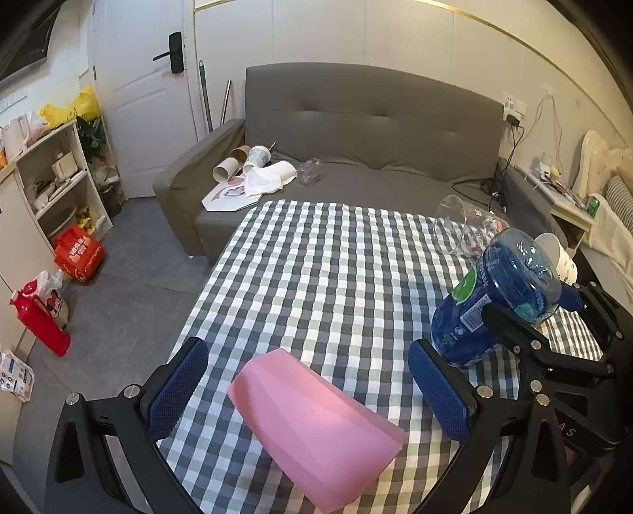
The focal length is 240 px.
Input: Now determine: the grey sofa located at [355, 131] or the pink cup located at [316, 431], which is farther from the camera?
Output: the grey sofa
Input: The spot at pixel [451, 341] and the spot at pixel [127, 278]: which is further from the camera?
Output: the spot at pixel [127, 278]
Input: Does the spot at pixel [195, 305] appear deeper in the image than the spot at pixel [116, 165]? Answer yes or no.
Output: no
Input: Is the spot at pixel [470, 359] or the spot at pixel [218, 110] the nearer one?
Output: the spot at pixel [470, 359]
